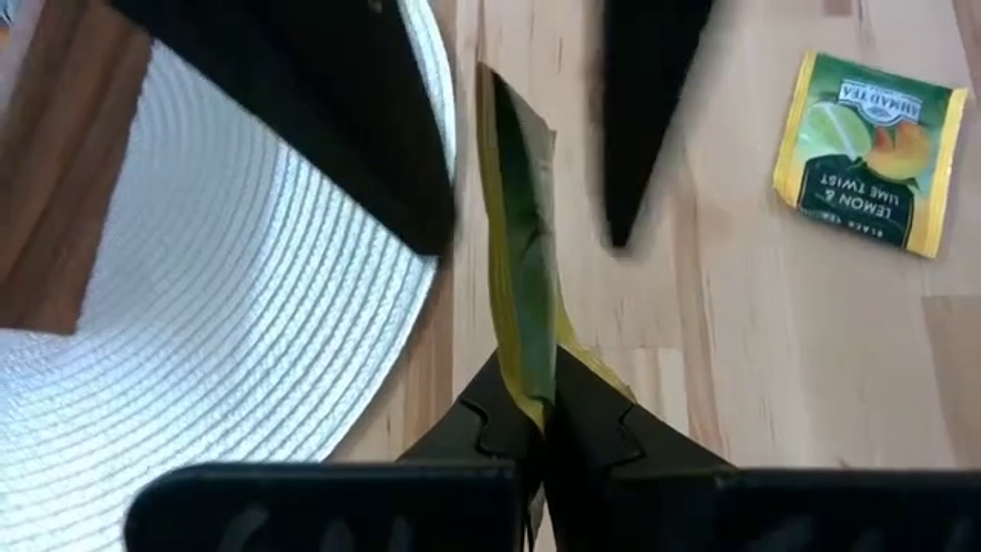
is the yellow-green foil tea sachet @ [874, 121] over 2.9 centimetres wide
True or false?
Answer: True.
